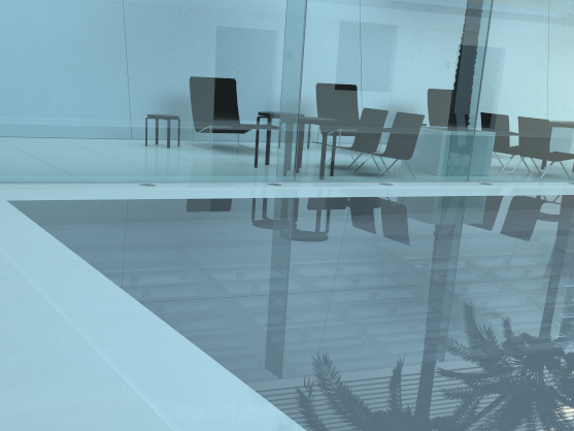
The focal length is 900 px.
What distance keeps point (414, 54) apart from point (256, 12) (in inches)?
93.5

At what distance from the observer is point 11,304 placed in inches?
211

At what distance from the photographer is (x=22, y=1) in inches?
408

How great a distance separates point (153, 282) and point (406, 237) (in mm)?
3235

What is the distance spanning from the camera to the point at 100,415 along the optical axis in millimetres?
3693

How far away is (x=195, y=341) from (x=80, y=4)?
6.63m

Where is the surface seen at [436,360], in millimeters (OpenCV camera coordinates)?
(825, 785, 4929)

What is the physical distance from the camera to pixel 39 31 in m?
10.5

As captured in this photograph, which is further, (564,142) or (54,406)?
(564,142)

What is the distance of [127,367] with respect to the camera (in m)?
4.40

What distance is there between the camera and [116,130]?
1103 cm

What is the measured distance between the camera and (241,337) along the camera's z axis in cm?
513

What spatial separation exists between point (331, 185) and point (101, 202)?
3.51 metres

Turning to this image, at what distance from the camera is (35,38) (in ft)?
34.3

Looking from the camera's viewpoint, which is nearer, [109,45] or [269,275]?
[269,275]

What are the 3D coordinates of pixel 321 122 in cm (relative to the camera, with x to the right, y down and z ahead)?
(43, -117, 1227)

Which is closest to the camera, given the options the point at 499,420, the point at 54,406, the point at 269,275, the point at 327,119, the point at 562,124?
the point at 54,406

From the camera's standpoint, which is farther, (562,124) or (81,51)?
(562,124)

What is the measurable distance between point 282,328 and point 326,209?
5.00m

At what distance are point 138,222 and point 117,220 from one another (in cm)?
21

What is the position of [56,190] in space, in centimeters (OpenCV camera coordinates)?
(-259, -28, 1034)

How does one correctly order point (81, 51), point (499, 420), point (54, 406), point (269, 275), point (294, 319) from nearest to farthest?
point (54, 406)
point (499, 420)
point (294, 319)
point (269, 275)
point (81, 51)

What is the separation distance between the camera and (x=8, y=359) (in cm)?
434
